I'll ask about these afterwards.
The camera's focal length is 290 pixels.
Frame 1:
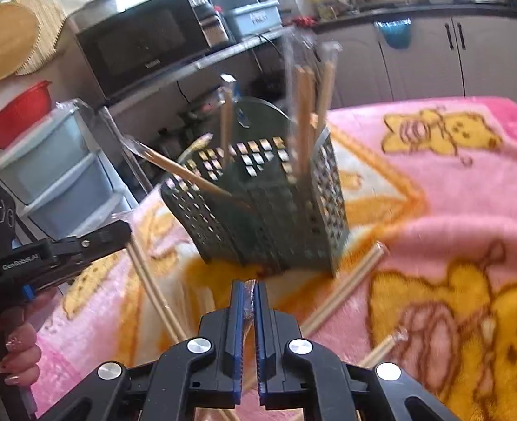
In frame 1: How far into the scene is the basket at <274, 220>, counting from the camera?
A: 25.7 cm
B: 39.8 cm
A
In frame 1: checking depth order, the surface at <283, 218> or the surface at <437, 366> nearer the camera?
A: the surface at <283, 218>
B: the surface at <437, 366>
B
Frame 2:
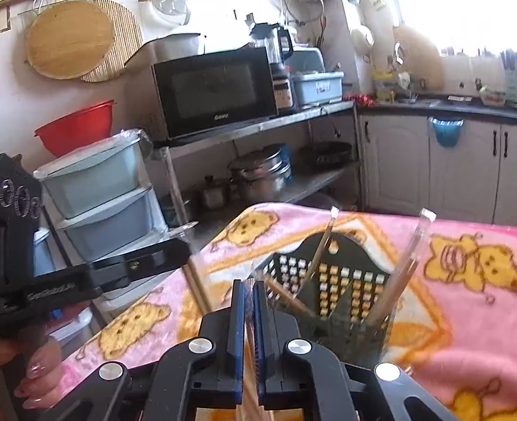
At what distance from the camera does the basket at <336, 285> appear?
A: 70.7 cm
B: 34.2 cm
B
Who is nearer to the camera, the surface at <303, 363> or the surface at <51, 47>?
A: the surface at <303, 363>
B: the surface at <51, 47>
A
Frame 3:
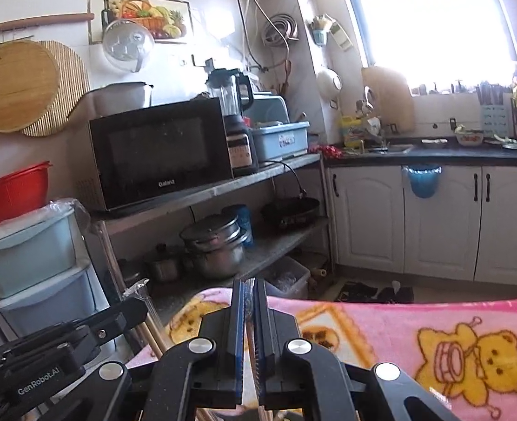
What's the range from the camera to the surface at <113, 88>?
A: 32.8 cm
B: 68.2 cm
B
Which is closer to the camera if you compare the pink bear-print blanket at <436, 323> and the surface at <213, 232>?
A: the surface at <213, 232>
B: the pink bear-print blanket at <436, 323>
B
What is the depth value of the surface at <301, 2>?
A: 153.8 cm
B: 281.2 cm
A
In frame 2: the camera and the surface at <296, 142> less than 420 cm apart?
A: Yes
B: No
A
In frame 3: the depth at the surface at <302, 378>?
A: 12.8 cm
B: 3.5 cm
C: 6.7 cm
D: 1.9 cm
C
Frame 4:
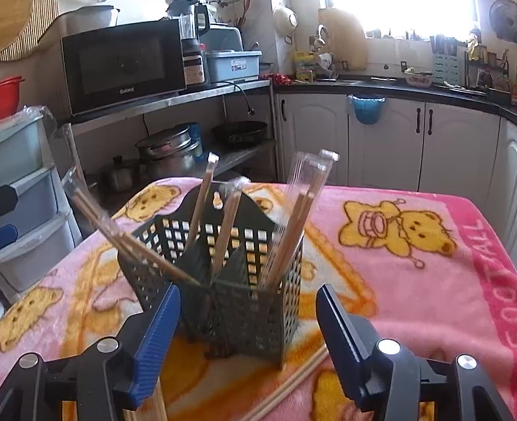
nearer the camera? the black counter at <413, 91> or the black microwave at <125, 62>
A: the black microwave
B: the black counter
A
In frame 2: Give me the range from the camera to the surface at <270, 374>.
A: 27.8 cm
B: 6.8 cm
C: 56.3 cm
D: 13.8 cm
B
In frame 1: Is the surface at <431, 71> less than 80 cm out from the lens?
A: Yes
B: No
B
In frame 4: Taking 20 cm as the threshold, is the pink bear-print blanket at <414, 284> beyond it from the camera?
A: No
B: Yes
B
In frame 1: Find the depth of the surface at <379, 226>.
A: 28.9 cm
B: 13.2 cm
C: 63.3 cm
A
